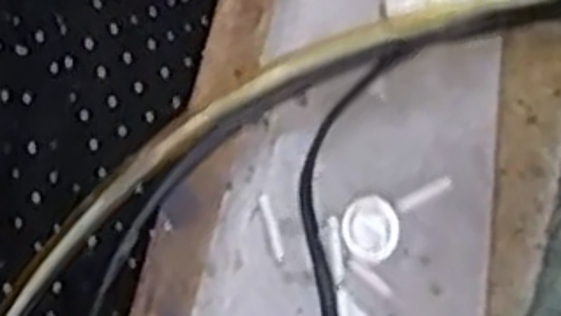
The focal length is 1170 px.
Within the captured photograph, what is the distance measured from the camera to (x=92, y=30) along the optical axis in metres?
0.48

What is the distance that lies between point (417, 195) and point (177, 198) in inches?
3.25

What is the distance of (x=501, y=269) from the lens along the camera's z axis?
0.40 metres

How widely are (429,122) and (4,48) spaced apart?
0.17 meters

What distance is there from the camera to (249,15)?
380 mm

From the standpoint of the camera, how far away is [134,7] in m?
0.50

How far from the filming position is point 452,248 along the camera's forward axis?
0.40 meters

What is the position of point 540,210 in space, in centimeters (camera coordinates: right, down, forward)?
(8.6, 1.7, 39.9)

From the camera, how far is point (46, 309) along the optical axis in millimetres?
467

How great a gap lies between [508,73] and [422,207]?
2.18 inches

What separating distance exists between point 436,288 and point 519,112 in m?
0.07

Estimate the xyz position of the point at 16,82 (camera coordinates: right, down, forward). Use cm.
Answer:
(-10.4, -3.0, 45.6)

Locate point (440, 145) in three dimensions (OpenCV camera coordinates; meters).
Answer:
(0.053, -0.004, 0.401)

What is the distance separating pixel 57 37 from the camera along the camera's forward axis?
0.47 meters

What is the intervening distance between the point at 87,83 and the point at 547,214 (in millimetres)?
190

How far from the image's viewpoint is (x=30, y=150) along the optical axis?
46.0 centimetres

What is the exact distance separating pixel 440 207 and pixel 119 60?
0.16m

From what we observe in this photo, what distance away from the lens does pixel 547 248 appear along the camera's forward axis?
396 millimetres
